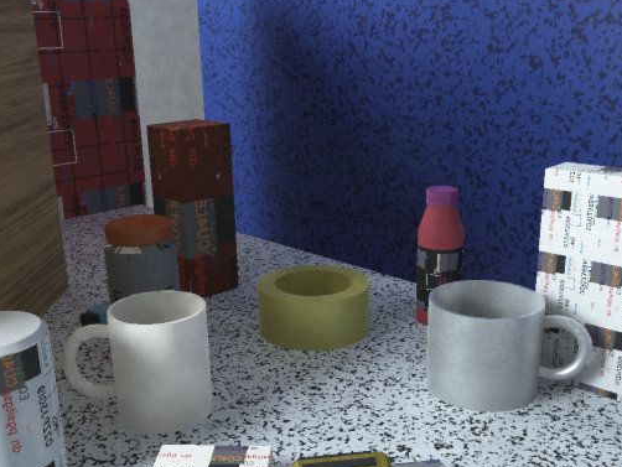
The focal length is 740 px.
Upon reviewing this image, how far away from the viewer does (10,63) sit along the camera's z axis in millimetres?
713

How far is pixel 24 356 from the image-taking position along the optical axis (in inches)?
17.08

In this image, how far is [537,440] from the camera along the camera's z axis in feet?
1.710

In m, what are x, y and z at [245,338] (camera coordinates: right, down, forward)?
(-0.063, 0.102, 0.704)

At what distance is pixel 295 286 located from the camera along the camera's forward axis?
0.749 m

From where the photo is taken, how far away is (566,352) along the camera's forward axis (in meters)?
0.595

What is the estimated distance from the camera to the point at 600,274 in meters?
0.563

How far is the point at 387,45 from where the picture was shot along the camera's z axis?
3.325ft

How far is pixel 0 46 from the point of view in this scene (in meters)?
0.692

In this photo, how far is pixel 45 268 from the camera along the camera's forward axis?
78.4 cm
